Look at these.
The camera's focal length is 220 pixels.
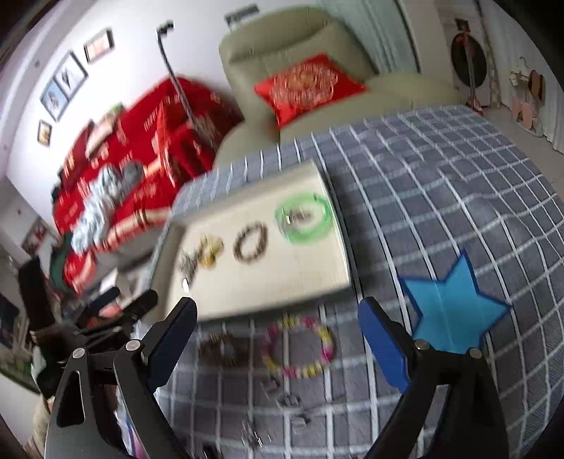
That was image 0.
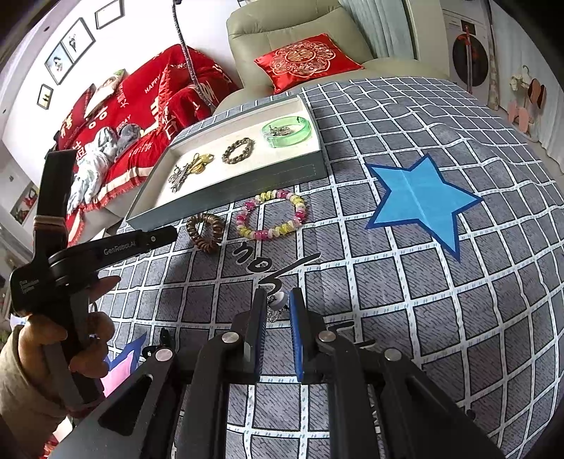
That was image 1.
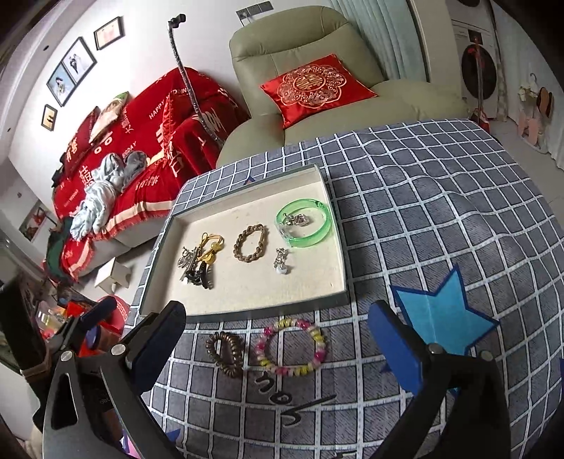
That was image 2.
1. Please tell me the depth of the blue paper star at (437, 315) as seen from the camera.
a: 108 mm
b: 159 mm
b: 159 mm
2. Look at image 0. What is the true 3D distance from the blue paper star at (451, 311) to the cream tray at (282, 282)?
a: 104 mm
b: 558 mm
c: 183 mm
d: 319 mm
c: 183 mm
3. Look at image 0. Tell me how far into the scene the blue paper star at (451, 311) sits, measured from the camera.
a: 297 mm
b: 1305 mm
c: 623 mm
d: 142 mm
d: 142 mm
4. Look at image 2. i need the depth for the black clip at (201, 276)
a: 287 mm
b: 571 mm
a: 287 mm
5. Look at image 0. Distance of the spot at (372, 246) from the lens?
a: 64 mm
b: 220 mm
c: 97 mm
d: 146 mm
b: 220 mm
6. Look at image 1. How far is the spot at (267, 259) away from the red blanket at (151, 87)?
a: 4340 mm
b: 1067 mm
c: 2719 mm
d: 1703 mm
d: 1703 mm
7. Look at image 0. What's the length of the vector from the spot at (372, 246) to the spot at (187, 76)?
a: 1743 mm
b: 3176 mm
a: 1743 mm
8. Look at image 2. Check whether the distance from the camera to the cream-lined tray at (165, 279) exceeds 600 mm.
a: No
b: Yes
a: No
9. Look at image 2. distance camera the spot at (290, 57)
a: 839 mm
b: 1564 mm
a: 839 mm
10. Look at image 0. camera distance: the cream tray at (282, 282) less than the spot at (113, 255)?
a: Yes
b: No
a: Yes
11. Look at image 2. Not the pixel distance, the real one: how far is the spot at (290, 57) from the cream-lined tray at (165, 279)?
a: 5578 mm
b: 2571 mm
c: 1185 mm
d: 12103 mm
c: 1185 mm
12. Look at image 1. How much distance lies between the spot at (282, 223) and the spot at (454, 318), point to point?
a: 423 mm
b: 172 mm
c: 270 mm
b: 172 mm
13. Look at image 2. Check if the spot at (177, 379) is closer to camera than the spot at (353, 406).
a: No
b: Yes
a: No
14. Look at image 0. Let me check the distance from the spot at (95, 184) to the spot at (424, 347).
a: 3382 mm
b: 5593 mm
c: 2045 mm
c: 2045 mm
